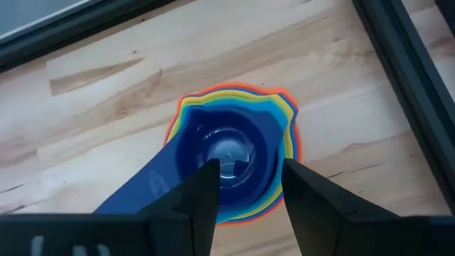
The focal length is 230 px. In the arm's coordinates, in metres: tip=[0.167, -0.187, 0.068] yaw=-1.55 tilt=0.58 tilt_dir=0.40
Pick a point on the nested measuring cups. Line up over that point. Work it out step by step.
Nested measuring cups: pixel (234, 153)
Going straight down, the gripper lands at: (256, 169)
Gap right in the picture ≈ -0.012 m
Gap up in the picture ≈ 0.008 m
Picture right, in the arm's axes = (cos(yaw), sin(yaw)) = (cos(-1.55), sin(-1.55)) = (0.021, -1.000)
Picture up, in the arm's axes = (-sin(yaw), cos(yaw)) = (1.000, 0.021)
Move = gap right * picture right + gap up * picture up = -0.012 * (0.021, -1.000) + 0.008 * (1.000, 0.021) = (0.008, 0.012) m
Goal = tip + move = (0.167, -0.187) + (0.008, 0.012) = (0.175, -0.175) m
Length of the move = sqrt(0.008^2 + 0.012^2) = 0.014 m
Already lined up (within 0.02 m)? 0.014 < 0.02, so yes
